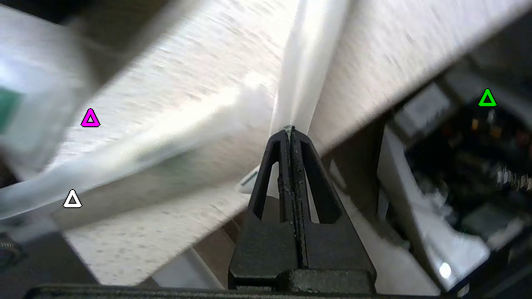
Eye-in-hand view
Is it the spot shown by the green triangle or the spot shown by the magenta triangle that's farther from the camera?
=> spot shown by the green triangle
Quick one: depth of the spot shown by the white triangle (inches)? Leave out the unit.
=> 7.5
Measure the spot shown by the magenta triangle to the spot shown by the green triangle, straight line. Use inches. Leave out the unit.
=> 33.8
